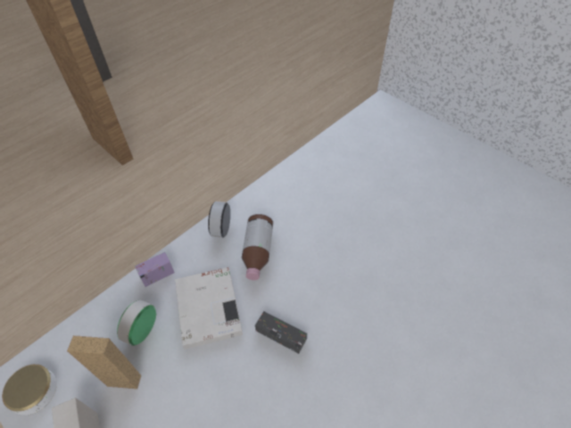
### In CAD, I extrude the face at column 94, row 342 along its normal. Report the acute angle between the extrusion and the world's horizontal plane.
~90°

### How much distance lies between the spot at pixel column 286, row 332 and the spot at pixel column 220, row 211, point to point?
~31.0 centimetres

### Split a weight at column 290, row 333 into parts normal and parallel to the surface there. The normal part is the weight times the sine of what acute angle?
~90°

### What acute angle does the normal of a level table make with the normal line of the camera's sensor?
~38°

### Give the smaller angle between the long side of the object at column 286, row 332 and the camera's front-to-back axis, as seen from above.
~61°

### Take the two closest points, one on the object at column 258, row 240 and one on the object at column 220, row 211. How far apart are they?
~4.7 centimetres

